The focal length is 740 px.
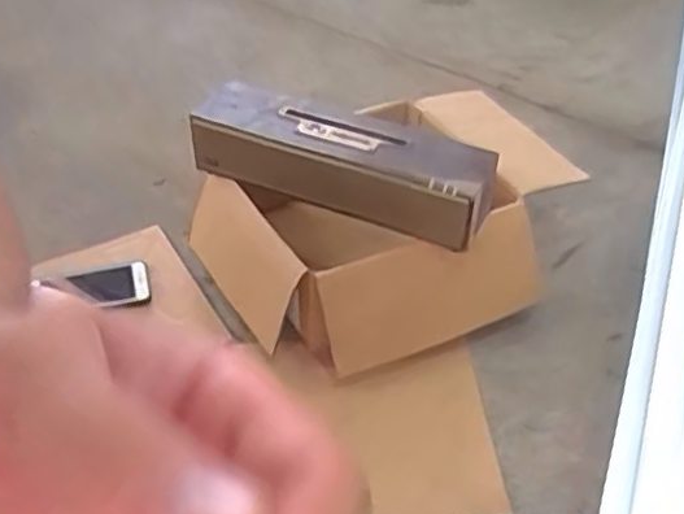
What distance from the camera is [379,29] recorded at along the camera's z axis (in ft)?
5.618

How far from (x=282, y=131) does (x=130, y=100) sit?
642mm

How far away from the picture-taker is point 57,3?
182.4cm

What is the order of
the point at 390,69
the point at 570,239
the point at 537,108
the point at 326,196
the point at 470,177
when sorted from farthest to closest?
the point at 390,69 → the point at 537,108 → the point at 570,239 → the point at 326,196 → the point at 470,177

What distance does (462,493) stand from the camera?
0.780 meters

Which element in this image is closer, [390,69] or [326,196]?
[326,196]

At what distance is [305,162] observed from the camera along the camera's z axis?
926 mm

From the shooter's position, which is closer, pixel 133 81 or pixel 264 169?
pixel 264 169

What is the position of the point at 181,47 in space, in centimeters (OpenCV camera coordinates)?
(-36.0, -46.9, 165.9)

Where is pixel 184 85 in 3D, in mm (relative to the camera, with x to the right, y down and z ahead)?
(-318, -348, 1501)

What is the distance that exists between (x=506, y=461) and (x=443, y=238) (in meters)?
0.267

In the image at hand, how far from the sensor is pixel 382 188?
89.6cm

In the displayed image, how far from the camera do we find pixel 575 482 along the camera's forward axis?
79.9cm

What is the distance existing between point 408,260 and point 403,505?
30.7 cm

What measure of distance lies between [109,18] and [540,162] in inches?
47.49

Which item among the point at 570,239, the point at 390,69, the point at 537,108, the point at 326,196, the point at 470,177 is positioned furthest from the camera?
the point at 390,69

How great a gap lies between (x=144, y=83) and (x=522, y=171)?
33.03 inches

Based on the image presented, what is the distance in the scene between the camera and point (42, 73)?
1.657m

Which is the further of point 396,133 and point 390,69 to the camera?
point 390,69

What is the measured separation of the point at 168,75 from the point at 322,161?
74.7 cm

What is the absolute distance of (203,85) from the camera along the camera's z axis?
1493 millimetres

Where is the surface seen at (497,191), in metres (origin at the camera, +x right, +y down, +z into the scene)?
(0.203, -0.086, 0.964)

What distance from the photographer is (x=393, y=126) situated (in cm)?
96.6
